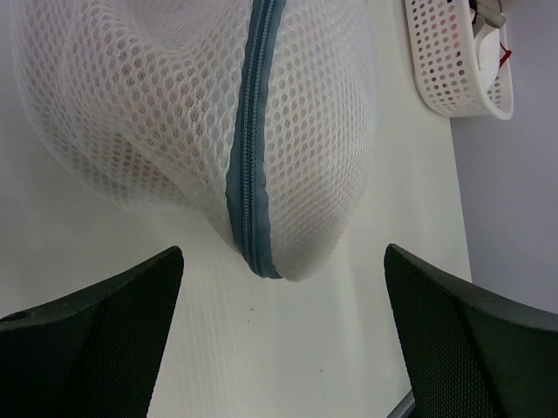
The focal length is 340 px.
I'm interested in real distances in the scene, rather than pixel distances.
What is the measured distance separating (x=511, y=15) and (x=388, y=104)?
356 mm

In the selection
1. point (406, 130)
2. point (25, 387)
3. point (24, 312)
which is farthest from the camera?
point (406, 130)

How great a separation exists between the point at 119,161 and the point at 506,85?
66.1cm

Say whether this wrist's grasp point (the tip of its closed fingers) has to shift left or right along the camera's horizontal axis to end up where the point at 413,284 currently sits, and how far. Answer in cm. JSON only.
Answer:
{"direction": "right", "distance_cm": 4.6}

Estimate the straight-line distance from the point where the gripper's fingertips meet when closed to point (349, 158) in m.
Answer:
0.050

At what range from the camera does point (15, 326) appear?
0.222 ft

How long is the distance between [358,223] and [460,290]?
0.262 m

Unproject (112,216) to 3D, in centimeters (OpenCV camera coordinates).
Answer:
(-9.3, 0.3, 18.5)

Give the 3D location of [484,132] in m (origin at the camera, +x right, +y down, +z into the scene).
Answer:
(0.366, -0.142, 0.618)

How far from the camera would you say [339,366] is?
311mm

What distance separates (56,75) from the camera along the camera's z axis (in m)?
0.114

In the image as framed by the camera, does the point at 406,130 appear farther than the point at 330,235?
Yes

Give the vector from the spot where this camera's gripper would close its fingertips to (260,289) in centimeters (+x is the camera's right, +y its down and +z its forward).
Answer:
(-1.6, 4.0, 10.5)

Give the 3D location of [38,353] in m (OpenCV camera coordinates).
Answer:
(-0.046, 0.027, 0.063)

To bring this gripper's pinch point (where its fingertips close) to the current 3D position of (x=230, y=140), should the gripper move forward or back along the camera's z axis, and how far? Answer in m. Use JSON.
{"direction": "back", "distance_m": 0.047}

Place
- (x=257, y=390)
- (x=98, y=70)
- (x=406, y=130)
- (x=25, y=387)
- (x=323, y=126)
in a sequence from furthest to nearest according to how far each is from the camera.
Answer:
(x=406, y=130) → (x=257, y=390) → (x=323, y=126) → (x=98, y=70) → (x=25, y=387)

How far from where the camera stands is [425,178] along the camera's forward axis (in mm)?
489

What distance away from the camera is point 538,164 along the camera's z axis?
1.856 feet

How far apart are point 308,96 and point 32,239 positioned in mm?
143

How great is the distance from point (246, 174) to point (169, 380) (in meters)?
0.155

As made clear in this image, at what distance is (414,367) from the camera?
115 mm

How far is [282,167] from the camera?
0.113 m

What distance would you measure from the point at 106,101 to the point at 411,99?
0.459 m

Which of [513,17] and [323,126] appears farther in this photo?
[513,17]

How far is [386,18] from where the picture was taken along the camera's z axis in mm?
450

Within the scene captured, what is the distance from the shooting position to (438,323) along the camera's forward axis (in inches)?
3.82
